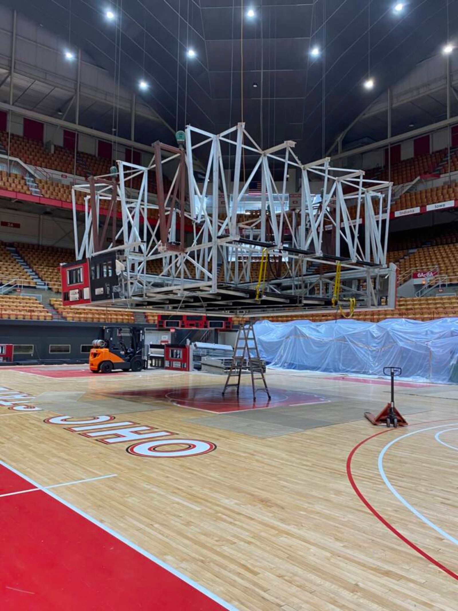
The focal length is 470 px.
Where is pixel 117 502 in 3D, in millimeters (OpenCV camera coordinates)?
(-1065, 1884, 4535)

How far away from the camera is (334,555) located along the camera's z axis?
349cm

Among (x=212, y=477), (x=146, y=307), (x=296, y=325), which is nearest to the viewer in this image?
(x=212, y=477)

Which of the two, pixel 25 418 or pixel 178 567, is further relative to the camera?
pixel 25 418

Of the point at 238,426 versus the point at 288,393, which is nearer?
the point at 238,426

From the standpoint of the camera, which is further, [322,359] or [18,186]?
[18,186]

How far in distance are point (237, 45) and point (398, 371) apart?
1664 cm

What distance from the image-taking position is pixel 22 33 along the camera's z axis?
27.9m

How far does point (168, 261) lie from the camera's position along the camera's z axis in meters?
11.6

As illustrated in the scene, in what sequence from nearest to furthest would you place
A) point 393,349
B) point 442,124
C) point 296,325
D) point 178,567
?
point 178,567 → point 393,349 → point 296,325 → point 442,124

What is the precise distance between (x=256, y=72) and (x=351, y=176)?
47.8 ft

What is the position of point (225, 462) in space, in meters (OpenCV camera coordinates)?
(-0.04, 2.04, 6.18)

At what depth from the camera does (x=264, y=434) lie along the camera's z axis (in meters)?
8.12

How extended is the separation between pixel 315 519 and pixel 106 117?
34.7 meters

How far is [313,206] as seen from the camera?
43.9 ft

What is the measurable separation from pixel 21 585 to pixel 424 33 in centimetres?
2751

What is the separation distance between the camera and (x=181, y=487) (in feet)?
16.6

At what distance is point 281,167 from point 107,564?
3305cm

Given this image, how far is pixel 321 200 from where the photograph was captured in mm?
11398

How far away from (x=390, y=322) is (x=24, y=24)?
87.3 ft

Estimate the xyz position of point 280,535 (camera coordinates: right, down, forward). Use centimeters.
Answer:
(42, 186, 383)

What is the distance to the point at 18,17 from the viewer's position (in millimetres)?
27250

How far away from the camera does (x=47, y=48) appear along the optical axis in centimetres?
2898
